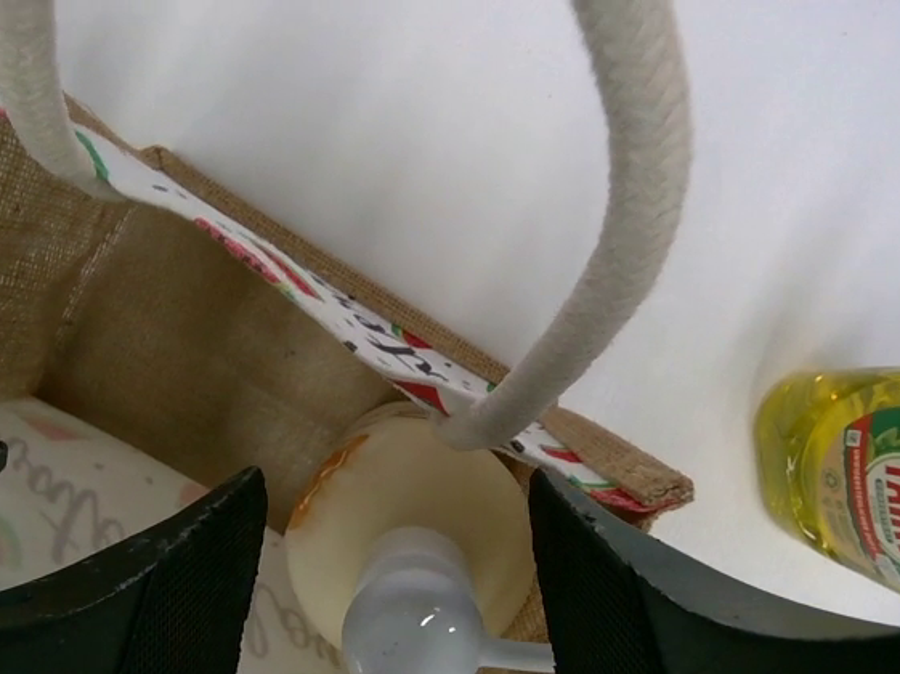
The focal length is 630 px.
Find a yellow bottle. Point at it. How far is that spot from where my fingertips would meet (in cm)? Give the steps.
Where the fingertips would meet: at (394, 476), depth ≈ 14.9 cm
Yellow bottle: at (839, 434), depth ≈ 24.6 cm
Forward = object depth - fingertip depth = 24.6 - 14.9 = 9.7 cm
Right of the fingertips ≈ 17.3 cm
Down from the fingertips ≈ -0.3 cm
Straight-line distance = √(forward² + right² + down²) = √(9.7² + 17.3² + (-0.3)²) = 19.8 cm
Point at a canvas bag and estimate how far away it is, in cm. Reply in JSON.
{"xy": [63, 296], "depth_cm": 26.5}
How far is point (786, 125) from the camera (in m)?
0.291
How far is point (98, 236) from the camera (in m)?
0.266
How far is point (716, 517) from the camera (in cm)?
30.3
